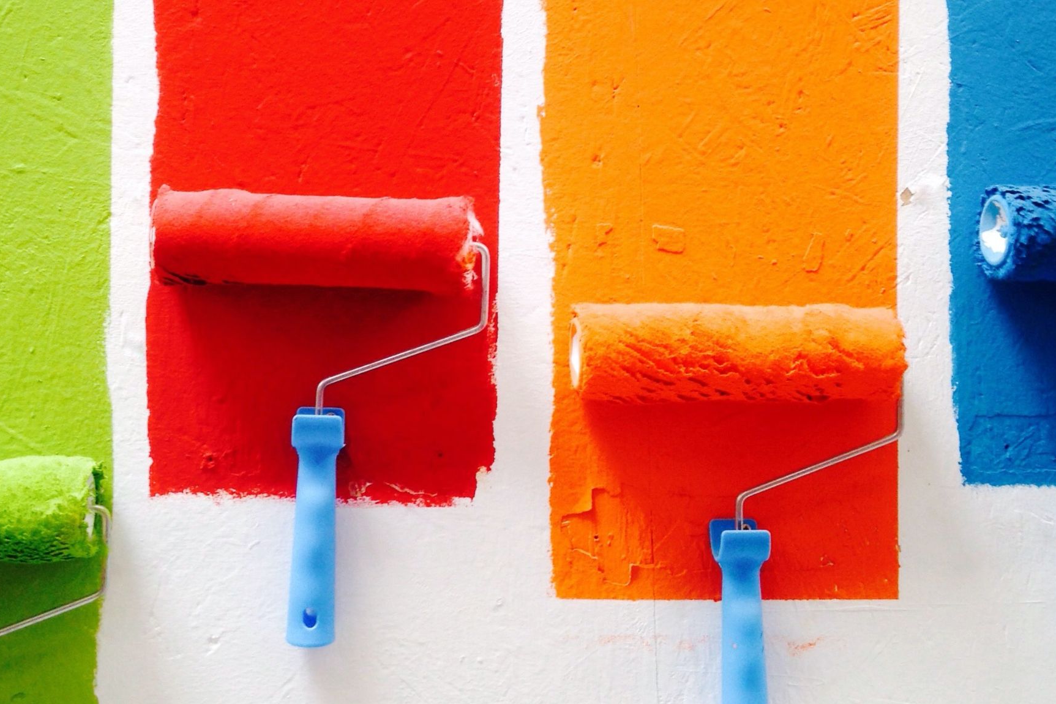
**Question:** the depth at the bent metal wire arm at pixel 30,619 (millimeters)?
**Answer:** 645 mm

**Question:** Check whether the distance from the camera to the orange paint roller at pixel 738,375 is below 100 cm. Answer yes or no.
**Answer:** yes

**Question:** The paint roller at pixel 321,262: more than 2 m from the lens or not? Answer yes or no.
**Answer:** no

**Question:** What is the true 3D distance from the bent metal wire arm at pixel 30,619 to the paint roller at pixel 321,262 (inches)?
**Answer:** 10 in

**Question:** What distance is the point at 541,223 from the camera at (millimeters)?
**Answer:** 666 mm

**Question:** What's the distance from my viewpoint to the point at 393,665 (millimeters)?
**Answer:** 663 mm

